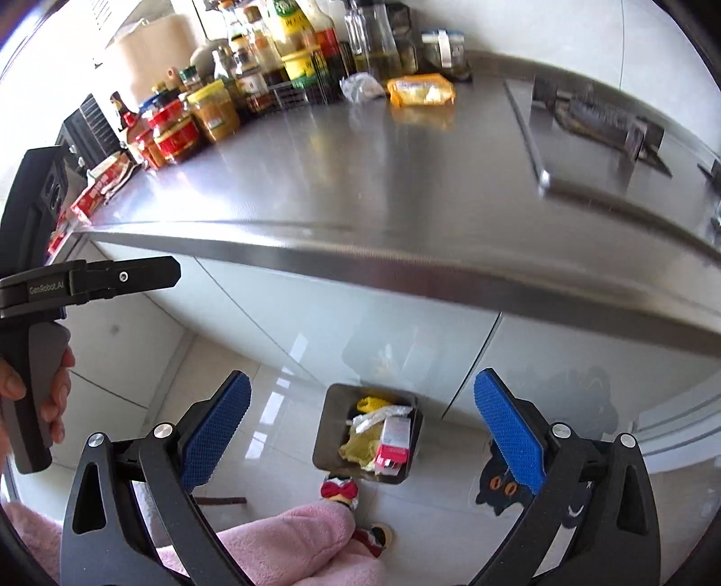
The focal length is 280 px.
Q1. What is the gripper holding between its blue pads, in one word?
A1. Nothing

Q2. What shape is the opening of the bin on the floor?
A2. Rectangular with rounded corners

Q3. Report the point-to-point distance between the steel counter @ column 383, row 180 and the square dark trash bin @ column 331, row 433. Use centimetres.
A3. Around 55.3 centimeters.

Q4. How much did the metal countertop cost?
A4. Can't tell from the photo

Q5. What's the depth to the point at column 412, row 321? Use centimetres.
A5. Around 27.0 centimeters.

